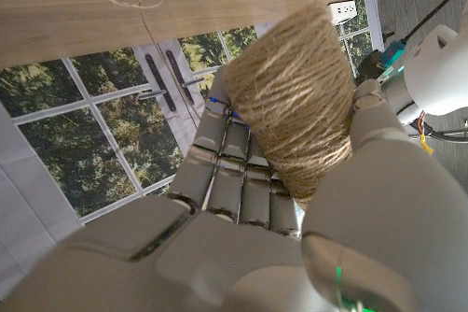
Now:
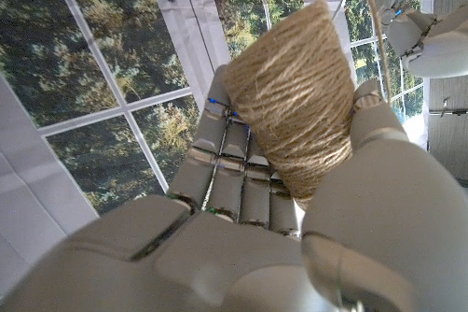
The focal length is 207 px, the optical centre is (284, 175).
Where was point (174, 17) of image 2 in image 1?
[176, 120]
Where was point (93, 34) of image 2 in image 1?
[119, 144]
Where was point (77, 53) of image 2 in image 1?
[108, 160]
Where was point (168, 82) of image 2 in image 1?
[172, 167]
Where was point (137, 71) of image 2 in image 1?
[150, 163]
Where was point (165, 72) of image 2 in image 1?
[170, 160]
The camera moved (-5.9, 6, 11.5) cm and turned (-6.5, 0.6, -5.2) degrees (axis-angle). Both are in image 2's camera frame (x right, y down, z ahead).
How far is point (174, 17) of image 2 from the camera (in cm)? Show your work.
In image 1: (176, 120)
Lens distortion: small, but non-square pixels can throw off triangulation
Estimated depth ≈ 37.7 cm
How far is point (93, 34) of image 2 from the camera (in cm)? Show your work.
In image 1: (119, 144)
Lens distortion: small, but non-square pixels can throw off triangulation
Estimated depth ≈ 32.9 cm
